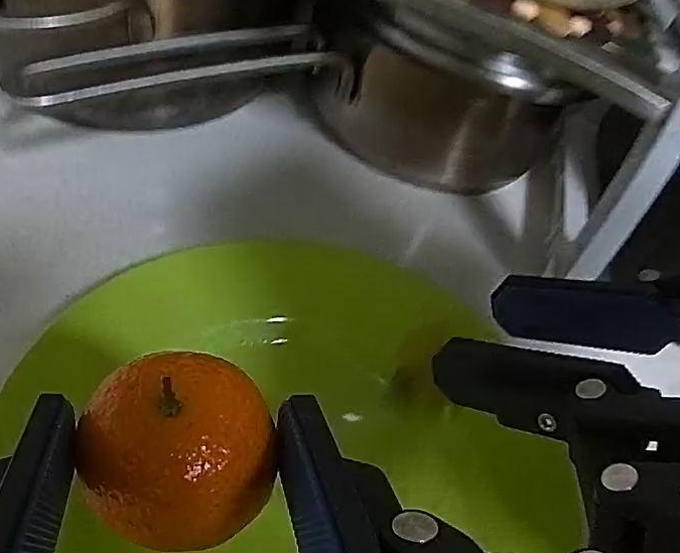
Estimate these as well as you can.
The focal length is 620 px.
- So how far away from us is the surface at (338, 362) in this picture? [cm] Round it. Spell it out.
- Twenty-five centimetres.
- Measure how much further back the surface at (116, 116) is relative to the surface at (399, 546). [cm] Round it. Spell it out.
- Twenty-two centimetres.
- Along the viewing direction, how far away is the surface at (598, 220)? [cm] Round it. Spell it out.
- Twenty-six centimetres.
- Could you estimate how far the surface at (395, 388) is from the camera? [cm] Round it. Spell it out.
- Twenty-five centimetres.
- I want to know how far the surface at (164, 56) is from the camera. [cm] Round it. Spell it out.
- Twenty-five centimetres.
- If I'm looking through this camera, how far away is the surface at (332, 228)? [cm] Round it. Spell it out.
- Thirty centimetres.
